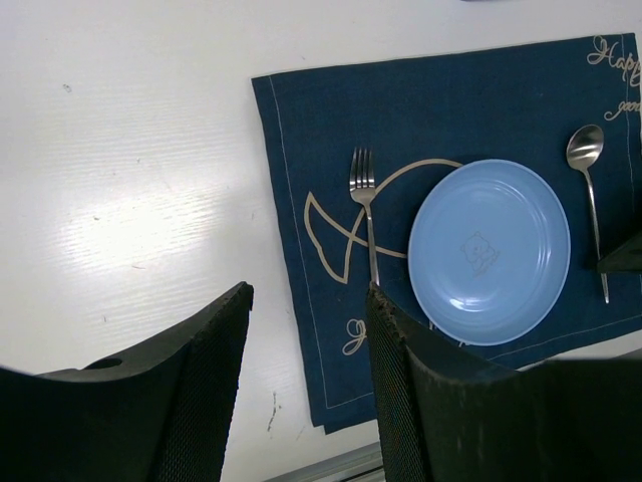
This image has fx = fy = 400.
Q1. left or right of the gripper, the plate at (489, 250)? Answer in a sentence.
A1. The plate is positioned to the gripper's right.

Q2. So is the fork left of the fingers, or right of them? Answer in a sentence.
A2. To line up with the fork, the gripper must shift right.

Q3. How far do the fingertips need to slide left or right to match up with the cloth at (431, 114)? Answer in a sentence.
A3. To line the gripper up with the cloth, it needs to move 0.121 m to the right.

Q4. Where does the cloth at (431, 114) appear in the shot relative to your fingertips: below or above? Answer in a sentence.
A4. In the shot, the cloth at (431, 114) is above the fingertips.

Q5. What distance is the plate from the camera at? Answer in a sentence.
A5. The plate sits 0.442 m from the camera.

